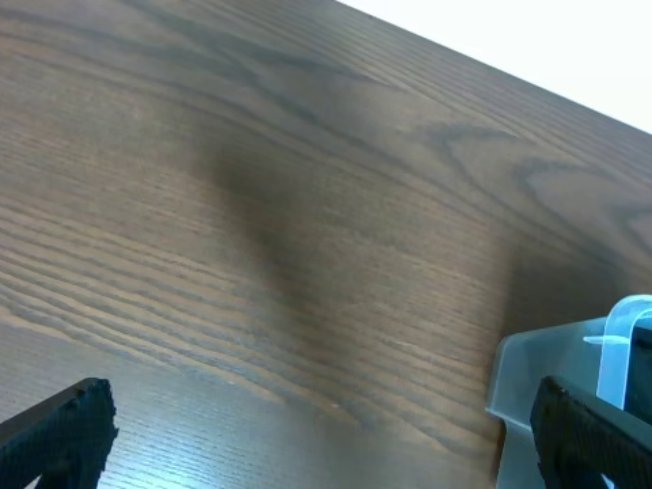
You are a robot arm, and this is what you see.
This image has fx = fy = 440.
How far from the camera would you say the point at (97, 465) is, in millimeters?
88 mm

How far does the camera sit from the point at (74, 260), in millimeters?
315 mm

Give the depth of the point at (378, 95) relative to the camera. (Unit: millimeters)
402 mm

